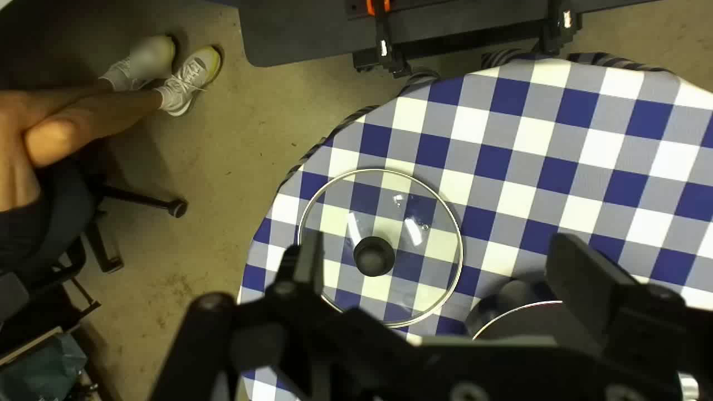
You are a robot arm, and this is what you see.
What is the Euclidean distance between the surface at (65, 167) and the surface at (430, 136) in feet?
4.1 feet
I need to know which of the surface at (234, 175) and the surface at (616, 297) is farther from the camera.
the surface at (234, 175)
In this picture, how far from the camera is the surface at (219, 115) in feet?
5.0 feet
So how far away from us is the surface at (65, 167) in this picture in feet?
4.2 feet
